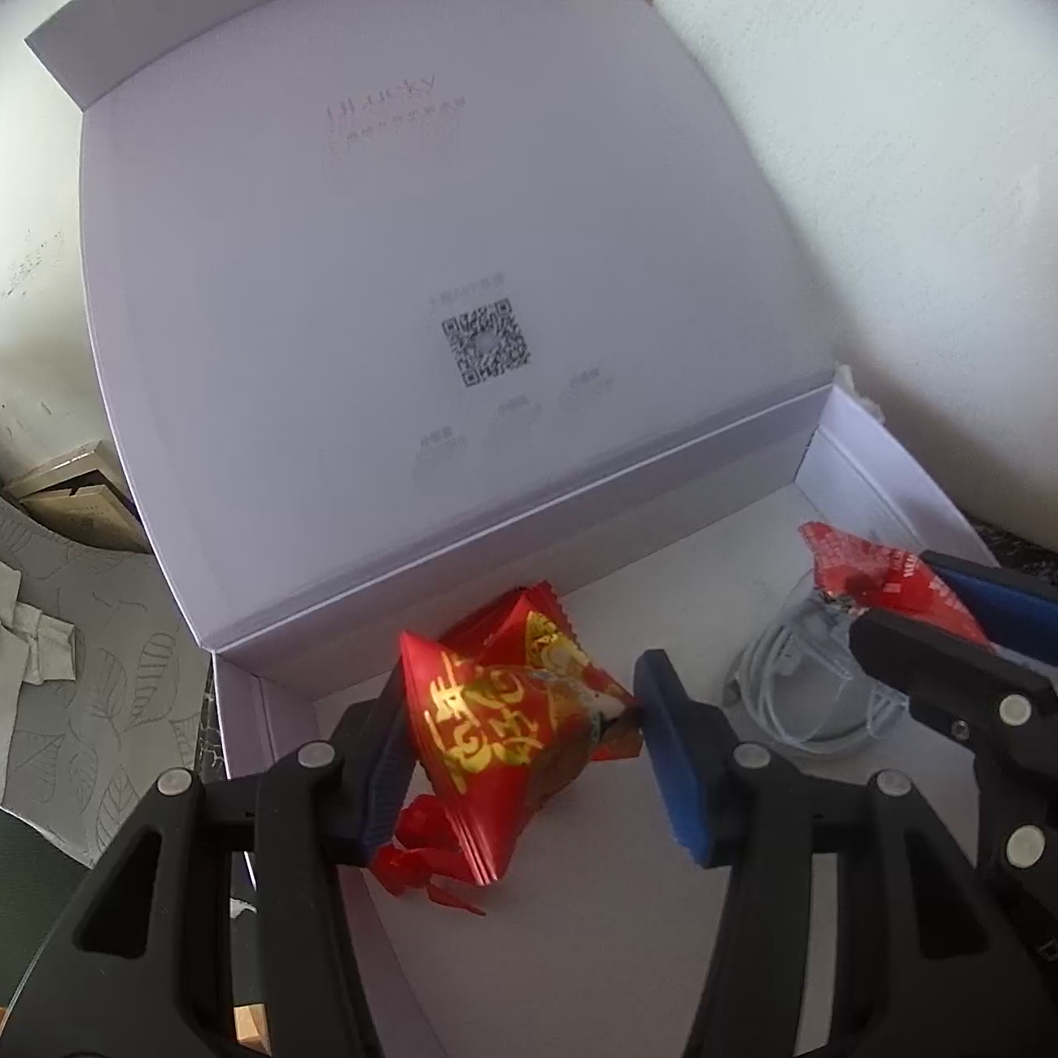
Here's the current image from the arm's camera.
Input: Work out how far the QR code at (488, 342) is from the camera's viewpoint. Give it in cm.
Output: The QR code at (488, 342) sits about 12.1cm away.
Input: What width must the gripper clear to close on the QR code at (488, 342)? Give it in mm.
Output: It measures about 18mm.
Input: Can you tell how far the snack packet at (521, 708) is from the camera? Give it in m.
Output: Looks like 0.084m.
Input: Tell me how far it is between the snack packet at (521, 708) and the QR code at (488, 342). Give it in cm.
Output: Looks like 8.8cm.
